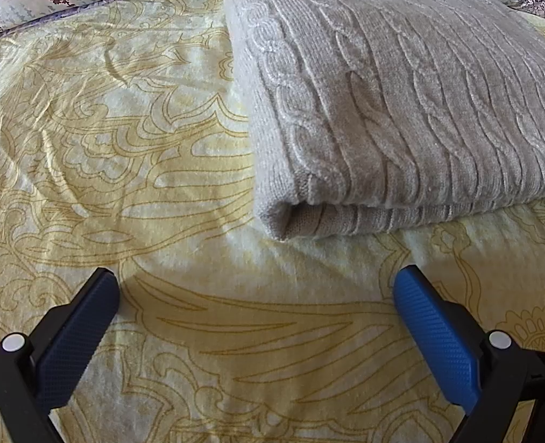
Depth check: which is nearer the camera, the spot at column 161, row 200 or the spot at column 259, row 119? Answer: spot at column 259, row 119
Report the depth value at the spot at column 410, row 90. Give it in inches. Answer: 4.3
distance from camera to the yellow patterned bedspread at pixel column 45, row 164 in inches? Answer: 5.4
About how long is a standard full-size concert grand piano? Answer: A concert grand piano is about 2.7 metres long.
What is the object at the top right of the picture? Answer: It is a folded, greyish-beige cable-knit garment or blanket.
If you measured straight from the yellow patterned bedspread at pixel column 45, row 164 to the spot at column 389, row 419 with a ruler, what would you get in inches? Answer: 7.3
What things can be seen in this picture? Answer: A folded cable-knit item, a patterned cloth under it, and two blue-padded gripper fingers are in view.
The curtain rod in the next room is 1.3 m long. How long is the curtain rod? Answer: 1.3 m
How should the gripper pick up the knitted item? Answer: Pinch a folded edge gently, without snagging the knit.
